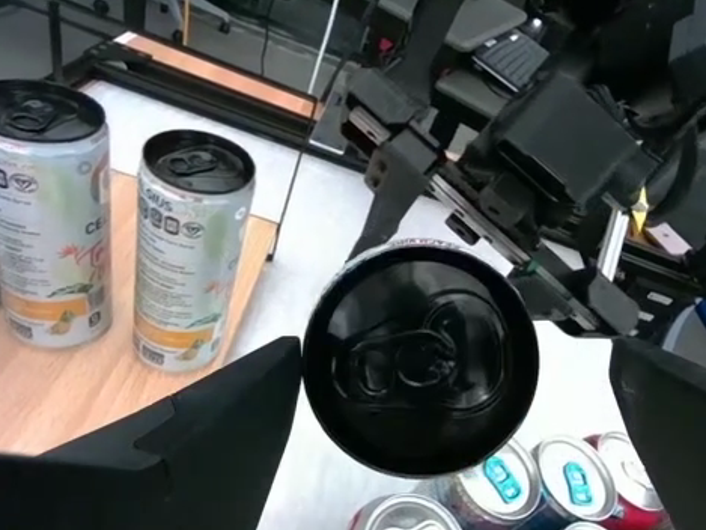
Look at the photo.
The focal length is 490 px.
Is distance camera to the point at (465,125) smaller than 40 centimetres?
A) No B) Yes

A

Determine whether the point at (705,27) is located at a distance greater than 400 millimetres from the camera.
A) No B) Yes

A

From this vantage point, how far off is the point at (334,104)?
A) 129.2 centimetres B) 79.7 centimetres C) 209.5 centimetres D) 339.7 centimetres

B

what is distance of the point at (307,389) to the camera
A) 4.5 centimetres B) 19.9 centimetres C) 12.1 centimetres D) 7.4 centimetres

C

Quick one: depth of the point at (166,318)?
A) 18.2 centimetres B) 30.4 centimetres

B

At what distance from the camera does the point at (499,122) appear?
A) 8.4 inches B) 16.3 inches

A

